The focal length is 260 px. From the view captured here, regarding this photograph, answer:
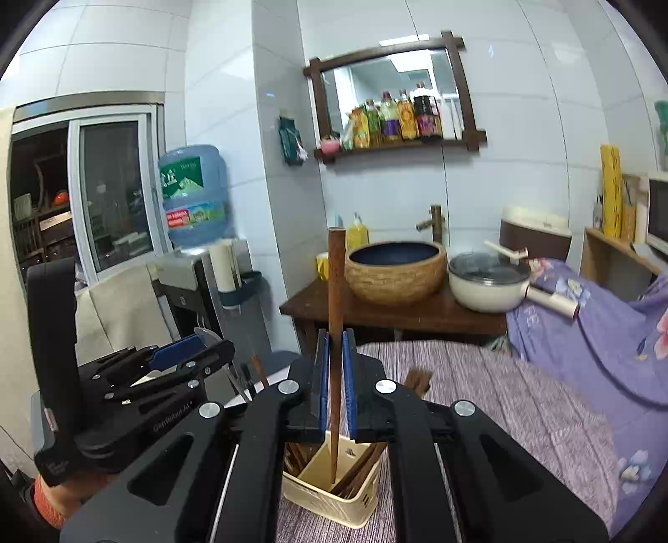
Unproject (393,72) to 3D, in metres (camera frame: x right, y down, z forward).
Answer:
(0.275, -0.905, 0.899)

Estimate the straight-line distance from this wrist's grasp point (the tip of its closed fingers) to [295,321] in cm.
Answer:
95.7

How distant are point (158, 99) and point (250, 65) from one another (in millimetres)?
518

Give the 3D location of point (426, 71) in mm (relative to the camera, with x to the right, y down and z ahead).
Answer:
(416, -879, 835)

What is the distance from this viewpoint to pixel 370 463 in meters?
0.20

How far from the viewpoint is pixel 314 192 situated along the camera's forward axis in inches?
46.05

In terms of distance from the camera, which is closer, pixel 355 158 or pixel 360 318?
pixel 360 318

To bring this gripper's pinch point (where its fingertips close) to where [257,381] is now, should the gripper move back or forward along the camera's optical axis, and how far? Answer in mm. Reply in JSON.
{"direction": "forward", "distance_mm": 147}

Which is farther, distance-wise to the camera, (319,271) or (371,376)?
(319,271)

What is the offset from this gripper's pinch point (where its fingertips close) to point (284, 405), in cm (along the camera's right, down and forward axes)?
(-1.7, 0.7, -5.7)

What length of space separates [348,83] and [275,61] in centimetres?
37.2

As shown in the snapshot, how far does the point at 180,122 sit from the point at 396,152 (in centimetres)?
106.8

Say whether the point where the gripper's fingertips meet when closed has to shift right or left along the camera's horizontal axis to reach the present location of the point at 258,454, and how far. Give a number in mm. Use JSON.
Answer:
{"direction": "left", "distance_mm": 20}

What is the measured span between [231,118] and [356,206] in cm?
69.9

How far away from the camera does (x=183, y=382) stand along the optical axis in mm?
120

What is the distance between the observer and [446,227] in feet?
3.41

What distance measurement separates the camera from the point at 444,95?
0.84 metres

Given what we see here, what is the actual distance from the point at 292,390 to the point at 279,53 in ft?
4.27

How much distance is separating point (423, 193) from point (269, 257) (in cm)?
70.4

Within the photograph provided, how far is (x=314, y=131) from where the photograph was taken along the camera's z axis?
1145 mm

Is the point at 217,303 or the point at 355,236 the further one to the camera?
the point at 355,236

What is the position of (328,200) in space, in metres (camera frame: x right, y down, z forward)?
(-0.023, -0.342, 1.243)

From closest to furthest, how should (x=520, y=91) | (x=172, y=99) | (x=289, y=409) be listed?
(x=289, y=409) < (x=520, y=91) < (x=172, y=99)

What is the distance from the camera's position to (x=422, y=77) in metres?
0.86

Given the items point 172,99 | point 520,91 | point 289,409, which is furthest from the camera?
point 172,99

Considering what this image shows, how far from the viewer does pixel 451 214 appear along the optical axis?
1.01 m

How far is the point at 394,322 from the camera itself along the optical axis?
767mm
